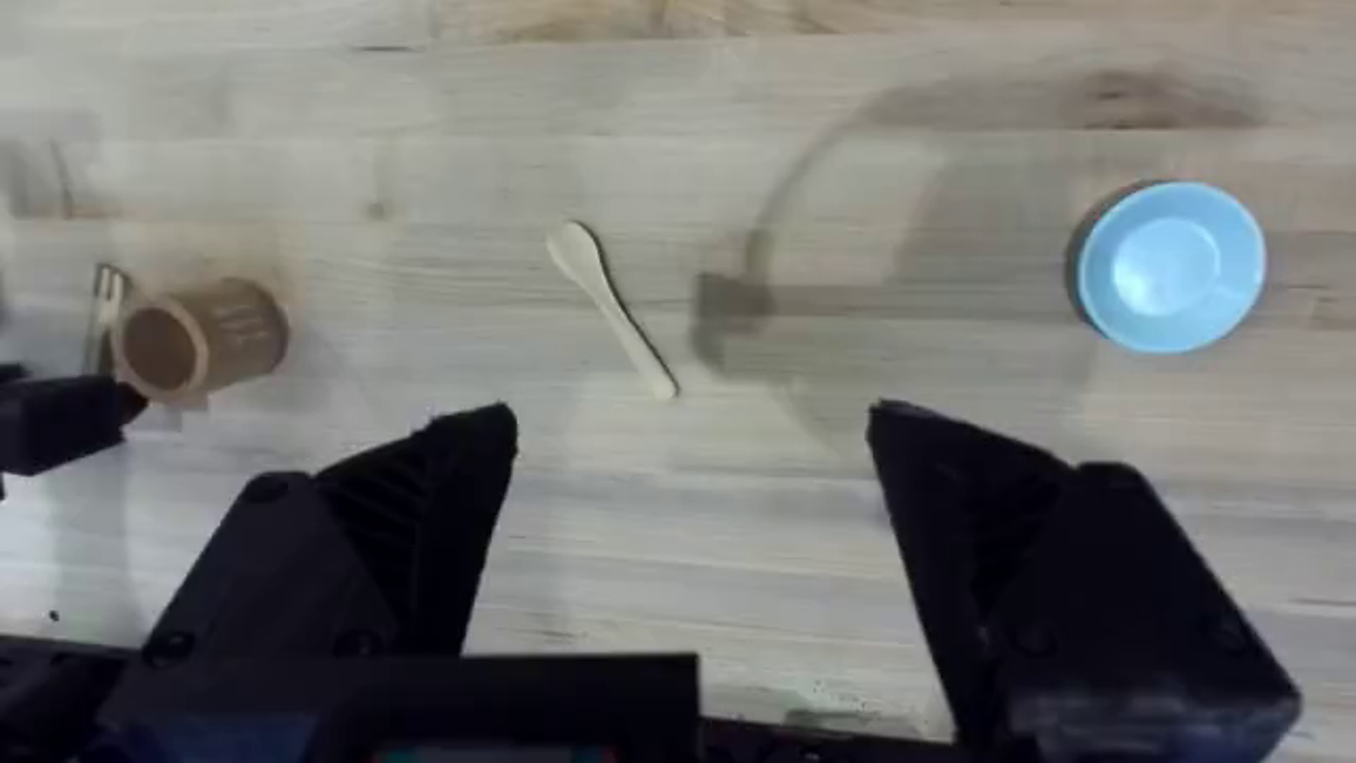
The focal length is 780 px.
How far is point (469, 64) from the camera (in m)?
0.405
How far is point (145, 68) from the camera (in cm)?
43.5
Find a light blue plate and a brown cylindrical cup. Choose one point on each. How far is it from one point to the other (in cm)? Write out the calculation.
Light blue plate: pixel (1174, 244), depth: about 36.3 cm
Brown cylindrical cup: pixel (200, 338), depth: about 40.1 cm
Difference in the image plane: about 48.3 cm
Depth difference = 40.1 - 36.3 = 3.8 cm
Total distance = sqrt(difference in the image plane^2 + depth difference^2) = sqrt(48.3^2 + 3.8^2) = 48.4 cm
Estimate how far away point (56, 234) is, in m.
0.467
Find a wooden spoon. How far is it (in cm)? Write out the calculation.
Position in the image: (573, 244)
Edge pixels: (559, 230), (677, 388)
Span in pixels = sqrt((677 - 559)^2 + (388 - 230)^2) = 197 px
Real span: about 10.5 cm
Depth = focal length * real span / span in pixels = 780 * 10.5 / 197 = 41.6 cm
